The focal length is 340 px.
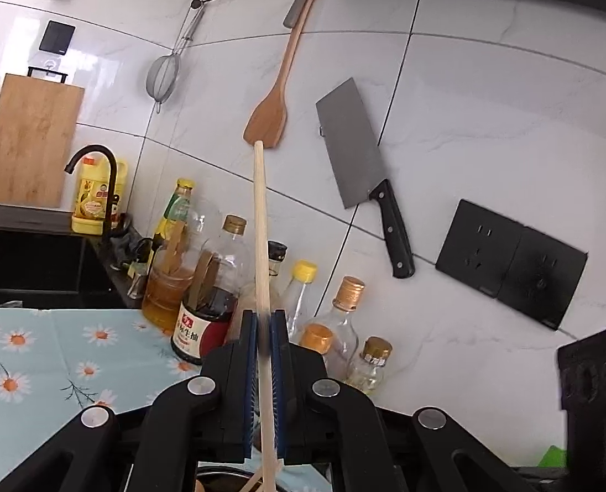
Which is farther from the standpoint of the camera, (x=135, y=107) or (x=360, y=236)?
(x=135, y=107)

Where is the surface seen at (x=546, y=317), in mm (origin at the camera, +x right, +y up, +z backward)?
(268, -78, -298)

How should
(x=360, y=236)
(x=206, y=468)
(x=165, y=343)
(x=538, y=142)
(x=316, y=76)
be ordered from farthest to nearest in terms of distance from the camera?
(x=165, y=343)
(x=316, y=76)
(x=360, y=236)
(x=538, y=142)
(x=206, y=468)

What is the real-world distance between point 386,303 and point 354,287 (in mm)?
55

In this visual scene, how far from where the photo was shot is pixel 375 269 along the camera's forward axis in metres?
0.449

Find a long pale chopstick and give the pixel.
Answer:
(259, 225)

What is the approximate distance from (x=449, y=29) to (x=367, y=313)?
411 mm

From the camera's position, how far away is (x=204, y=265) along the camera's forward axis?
50.7 cm

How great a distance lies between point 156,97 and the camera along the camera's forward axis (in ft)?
2.660

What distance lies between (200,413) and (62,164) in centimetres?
99.9

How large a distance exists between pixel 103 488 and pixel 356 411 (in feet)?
0.197

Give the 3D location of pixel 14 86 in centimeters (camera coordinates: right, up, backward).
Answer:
(-74.7, 42.1, -58.1)

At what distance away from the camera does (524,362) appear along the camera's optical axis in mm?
314

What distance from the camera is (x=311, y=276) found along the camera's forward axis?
1.495ft

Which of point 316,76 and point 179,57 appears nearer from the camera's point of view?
point 316,76

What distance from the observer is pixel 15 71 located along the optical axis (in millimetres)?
573

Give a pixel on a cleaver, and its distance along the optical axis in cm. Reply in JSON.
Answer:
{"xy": [358, 147], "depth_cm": 45.6}

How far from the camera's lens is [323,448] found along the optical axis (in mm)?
68

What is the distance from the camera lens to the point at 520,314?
32.3 cm
